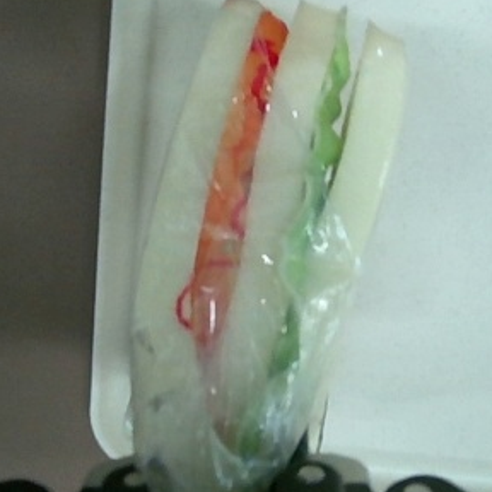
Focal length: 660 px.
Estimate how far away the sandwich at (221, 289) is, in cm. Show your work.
Physical size ~ 4.1 cm
Opposite edges: (141, 267), (339, 322)
Size in the image = sqrt((339 - 141)**2 + (322 - 267)**2) = 205 px
Depth = focal length * physical size / size in the image = 660 * 4.1 / 205 = 13.2 cm
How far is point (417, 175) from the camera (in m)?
0.241
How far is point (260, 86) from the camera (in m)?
0.145
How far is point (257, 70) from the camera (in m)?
0.146
